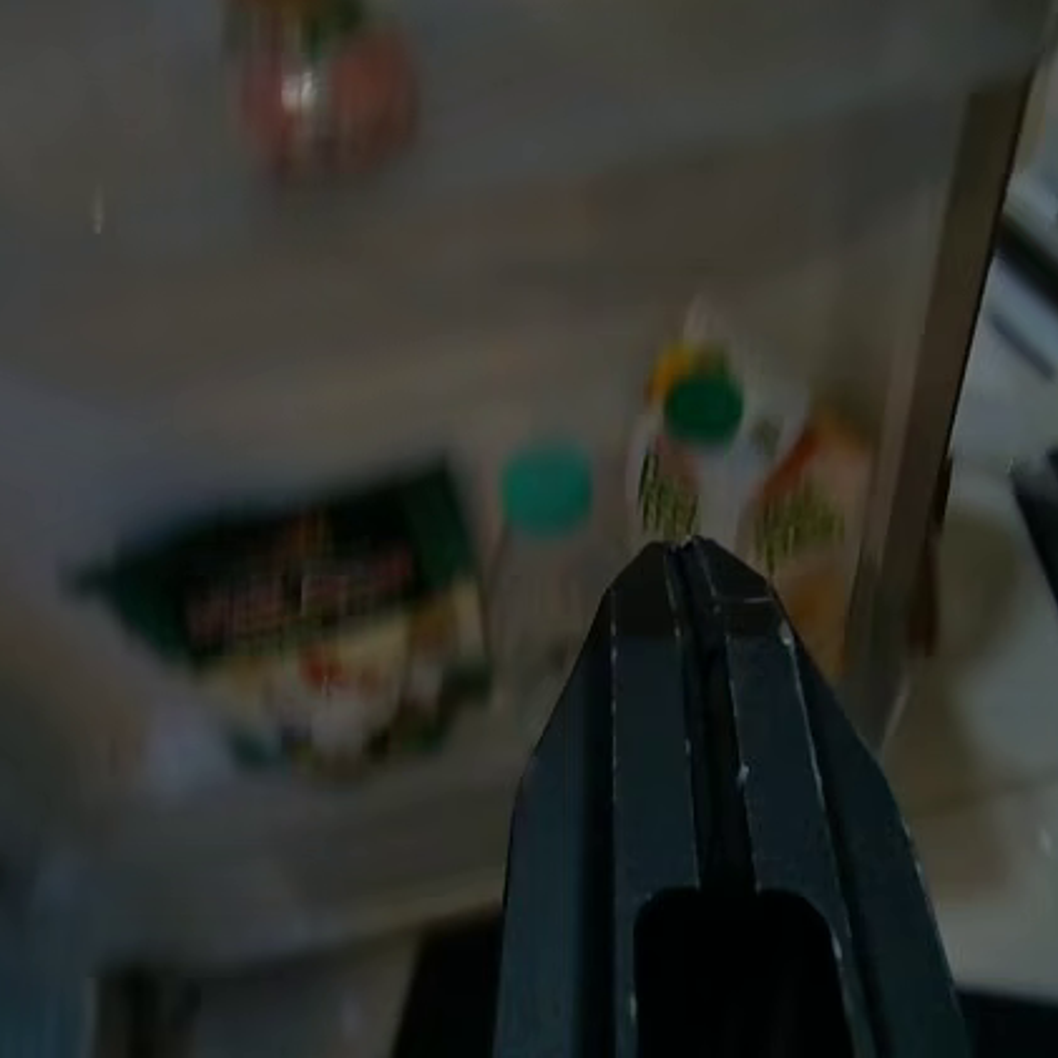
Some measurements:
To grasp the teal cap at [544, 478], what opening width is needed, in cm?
2.9cm
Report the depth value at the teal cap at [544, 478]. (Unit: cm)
32.2cm
